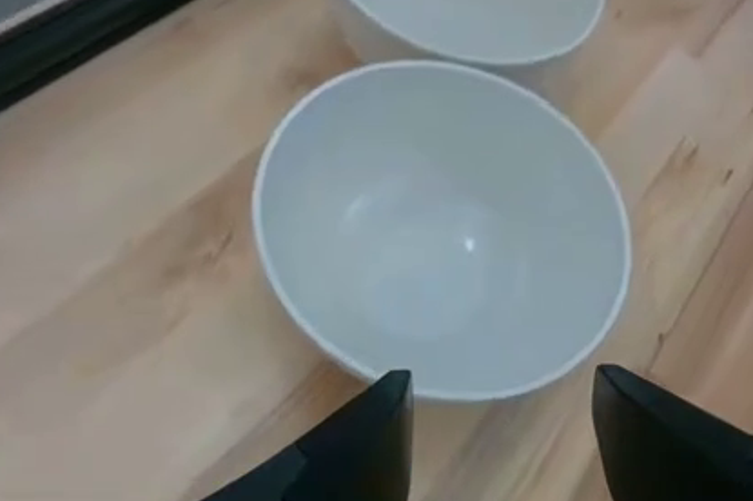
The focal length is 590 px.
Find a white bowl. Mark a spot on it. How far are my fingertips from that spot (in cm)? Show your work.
Where the fingertips would meet: at (500, 393), depth ≈ 11.0 cm
White bowl: at (438, 213), depth ≈ 29.2 cm
Ahead = object depth − fingertip depth = 29.2 − 11.0 = 18.2 cm
Right of the fingertips ≈ -1.4 cm
Down from the fingertips ≈ -5.8 cm
Total distance = √(ahead² + right² + down²) = √(18.2² + (-1.4)² + (-5.8)²) = 19.2 cm
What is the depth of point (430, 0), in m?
0.377
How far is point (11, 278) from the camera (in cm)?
25.0
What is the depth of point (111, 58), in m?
0.304
